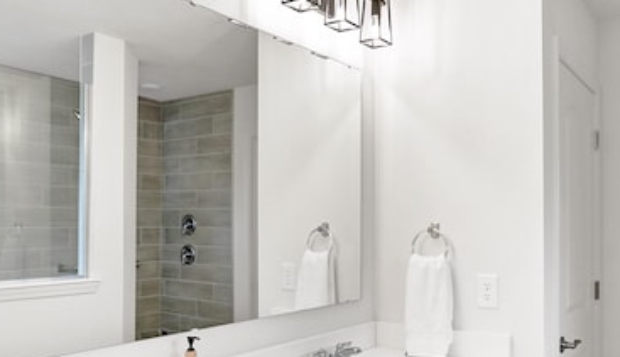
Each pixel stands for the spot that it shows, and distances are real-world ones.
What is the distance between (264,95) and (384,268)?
2.99ft

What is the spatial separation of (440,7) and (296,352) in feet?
4.65

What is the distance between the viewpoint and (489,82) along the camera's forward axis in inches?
86.5

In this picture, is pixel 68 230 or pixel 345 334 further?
pixel 345 334

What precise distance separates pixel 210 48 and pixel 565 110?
1442 millimetres

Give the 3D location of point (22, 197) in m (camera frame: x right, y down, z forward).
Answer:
(-0.61, 0.04, 1.34)

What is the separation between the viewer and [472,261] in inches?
87.0

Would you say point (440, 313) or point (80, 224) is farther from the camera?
point (440, 313)

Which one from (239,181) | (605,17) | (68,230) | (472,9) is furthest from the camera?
(605,17)

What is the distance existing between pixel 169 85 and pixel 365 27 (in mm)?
886

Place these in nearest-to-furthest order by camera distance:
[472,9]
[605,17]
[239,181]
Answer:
[239,181] < [472,9] < [605,17]

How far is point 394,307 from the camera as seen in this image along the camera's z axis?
241 cm

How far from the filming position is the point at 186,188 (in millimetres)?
1708

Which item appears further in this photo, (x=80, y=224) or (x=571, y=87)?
(x=571, y=87)

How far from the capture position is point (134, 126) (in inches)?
62.0

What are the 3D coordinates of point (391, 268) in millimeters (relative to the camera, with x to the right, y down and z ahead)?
(334, 366, 2423)

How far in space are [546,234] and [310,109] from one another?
0.96 m

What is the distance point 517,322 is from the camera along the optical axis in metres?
2.09

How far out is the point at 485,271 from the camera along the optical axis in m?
2.18

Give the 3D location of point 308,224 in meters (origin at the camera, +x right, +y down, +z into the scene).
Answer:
(0.00, 0.16, 2.16)

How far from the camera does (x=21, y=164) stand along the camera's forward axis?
134 centimetres

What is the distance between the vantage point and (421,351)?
217 centimetres

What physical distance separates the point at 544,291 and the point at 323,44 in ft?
3.99
